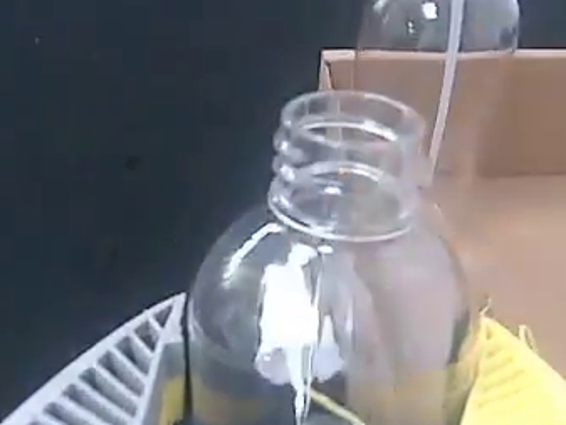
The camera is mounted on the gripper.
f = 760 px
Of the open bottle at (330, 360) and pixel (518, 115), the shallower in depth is the open bottle at (330, 360).
